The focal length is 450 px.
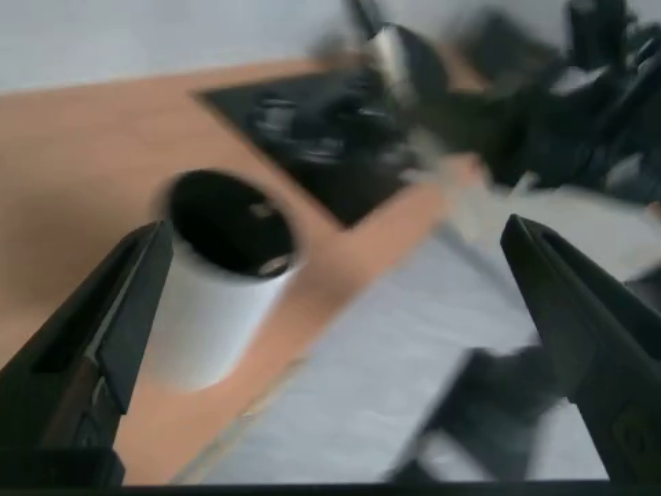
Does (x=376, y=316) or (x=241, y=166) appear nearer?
(x=241, y=166)

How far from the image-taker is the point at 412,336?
1.876m

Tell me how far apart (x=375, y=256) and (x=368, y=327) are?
3.438ft

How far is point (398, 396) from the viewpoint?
1660mm

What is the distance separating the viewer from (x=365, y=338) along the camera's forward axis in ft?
5.642

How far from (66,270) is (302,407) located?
3.496ft

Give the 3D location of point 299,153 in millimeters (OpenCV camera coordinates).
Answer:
(-60, -178, 839)

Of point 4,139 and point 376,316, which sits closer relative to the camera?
point 4,139

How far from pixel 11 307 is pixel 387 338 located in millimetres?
1512

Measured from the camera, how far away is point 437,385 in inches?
70.70

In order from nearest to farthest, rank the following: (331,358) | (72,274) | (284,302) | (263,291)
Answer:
1. (263,291)
2. (72,274)
3. (284,302)
4. (331,358)

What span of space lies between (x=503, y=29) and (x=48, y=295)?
1965mm

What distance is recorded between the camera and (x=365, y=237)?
78.0 cm

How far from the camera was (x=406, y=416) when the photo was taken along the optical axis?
1627mm

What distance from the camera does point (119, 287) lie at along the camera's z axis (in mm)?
97

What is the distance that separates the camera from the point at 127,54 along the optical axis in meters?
0.712

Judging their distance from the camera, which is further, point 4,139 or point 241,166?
point 241,166

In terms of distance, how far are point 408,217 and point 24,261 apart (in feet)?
2.182

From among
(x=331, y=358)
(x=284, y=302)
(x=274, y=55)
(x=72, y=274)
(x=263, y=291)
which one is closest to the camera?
(x=263, y=291)

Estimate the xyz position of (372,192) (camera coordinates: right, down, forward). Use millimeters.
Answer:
(81, -110, 884)

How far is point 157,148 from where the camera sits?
66.0 centimetres

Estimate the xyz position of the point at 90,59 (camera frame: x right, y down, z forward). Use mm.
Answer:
(-376, -294, 671)

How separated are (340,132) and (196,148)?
1.208 ft
